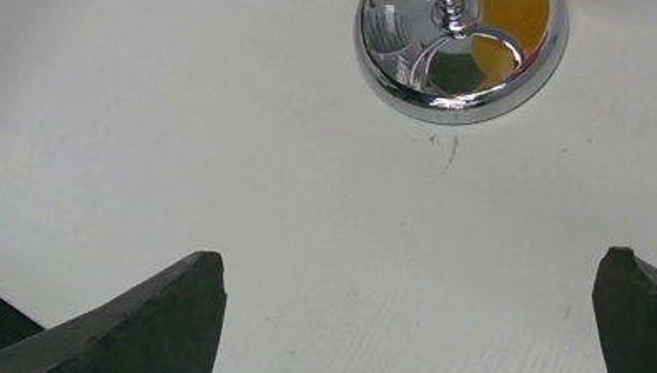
point (606, 169) vs point (280, 129), which is further away
1: point (606, 169)
2: point (280, 129)
Answer:
2
In the actual world, point (439, 45) is how far from point (177, 242)?
1: 7.7 cm
2: 11.0 cm
3: 22.2 cm
4: 15.6 cm
Answer:
3
How far does point (656, 185) sit from point (621, 122)?
1: 4.7 cm
2: 0.6 cm
3: 1.3 cm
4: 2.4 cm
Answer:
1
Depth of point (439, 45) from the viewer?
1: 23.4 cm
2: 95.1 cm
3: 47.2 cm
4: 191.6 cm
Answer:
3
Of point (177, 242) and point (466, 330), is the latter farther from the camera?
1: No
2: Yes
Answer:
1
depth of point (656, 185)
1: 183.9 cm
2: 387.7 cm
3: 41.4 cm
4: 87.2 cm
Answer:
3
Quick one: depth of point (621, 122)?
1: 43.4 cm
2: 165.5 cm
3: 84.8 cm
4: 323.2 cm
Answer:
1
